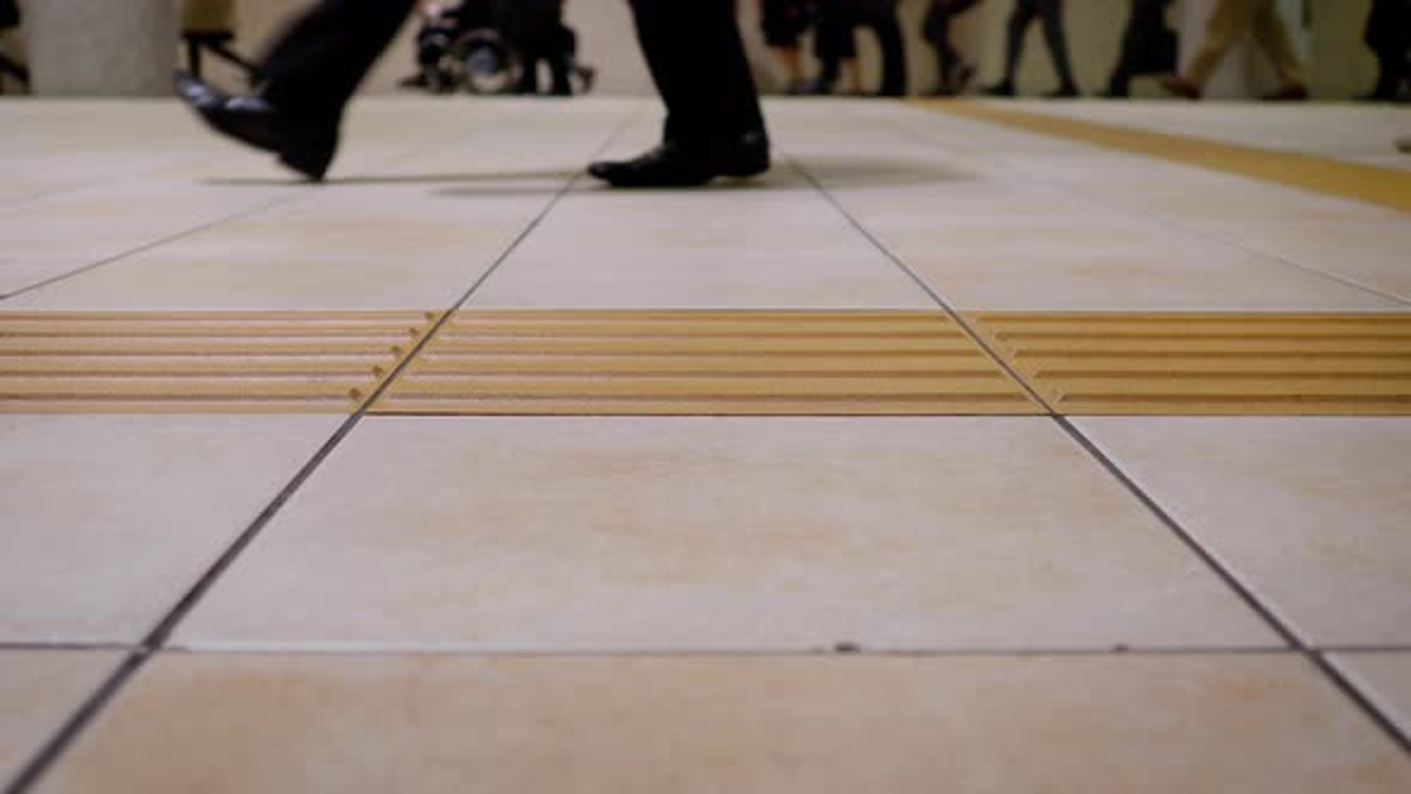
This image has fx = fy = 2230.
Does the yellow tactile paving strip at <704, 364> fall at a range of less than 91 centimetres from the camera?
No
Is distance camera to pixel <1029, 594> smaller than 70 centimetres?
No
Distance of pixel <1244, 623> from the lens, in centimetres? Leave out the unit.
106.4
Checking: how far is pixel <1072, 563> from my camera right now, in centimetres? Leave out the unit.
112.6
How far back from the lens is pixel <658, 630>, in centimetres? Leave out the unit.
105.5
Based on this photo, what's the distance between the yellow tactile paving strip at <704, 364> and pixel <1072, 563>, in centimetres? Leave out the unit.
42.0
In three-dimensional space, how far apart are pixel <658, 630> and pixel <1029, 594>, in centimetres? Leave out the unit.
18.5
